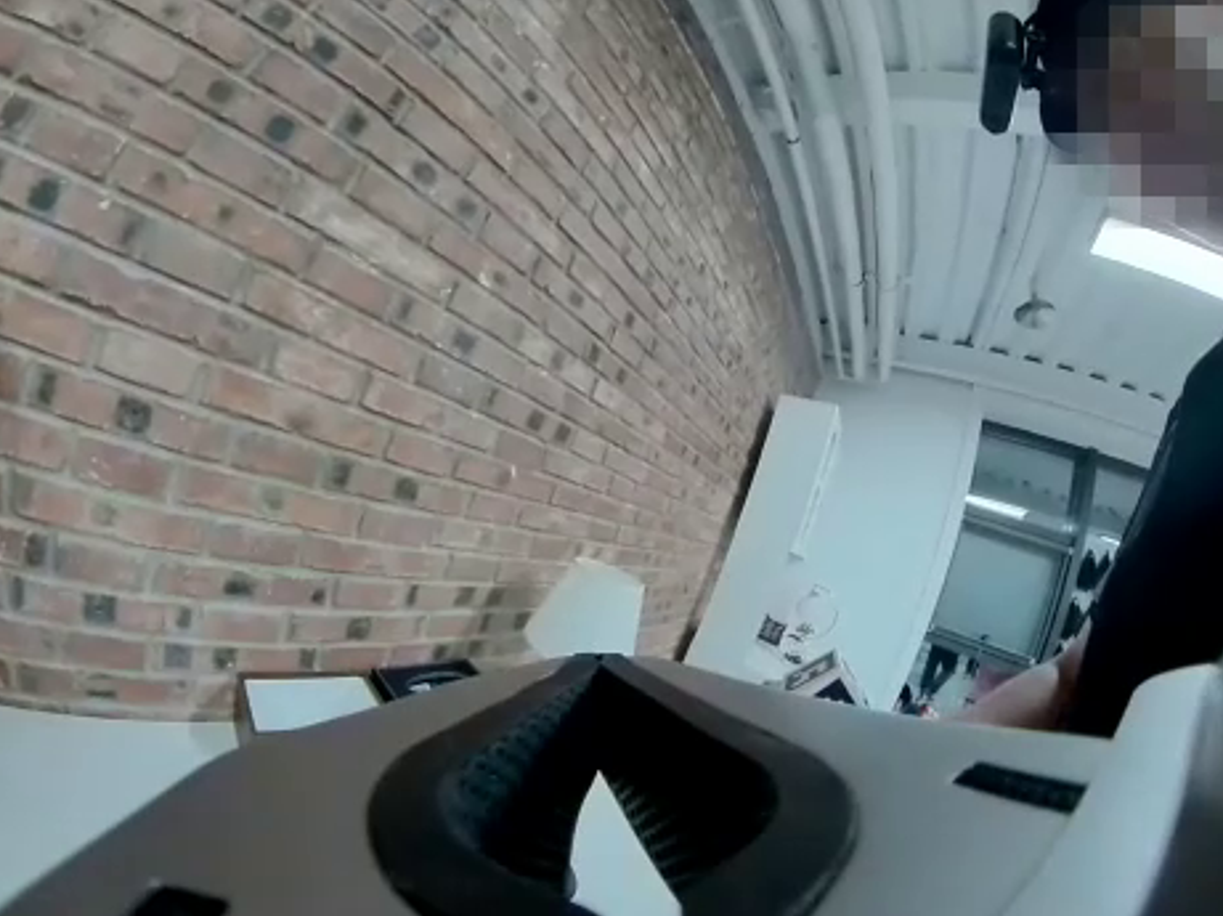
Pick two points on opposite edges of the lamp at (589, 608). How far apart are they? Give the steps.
Real size ~ 19.0 cm
Edge pixels: (539, 608), (640, 608)
Size in pixels = 640 - 539 = 101 px
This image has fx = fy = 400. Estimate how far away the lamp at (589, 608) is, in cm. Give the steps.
Distance from the camera = focal length * real size / size in pixels = 400 * 19.0 / 101 = 75.2 cm
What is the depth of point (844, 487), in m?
2.405
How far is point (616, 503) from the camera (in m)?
1.021
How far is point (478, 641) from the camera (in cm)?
75.5
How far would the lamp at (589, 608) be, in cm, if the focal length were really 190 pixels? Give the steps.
Distance from the camera = focal length * real size / size in pixels = 190 * 19.0 / 101 = 35.7 cm
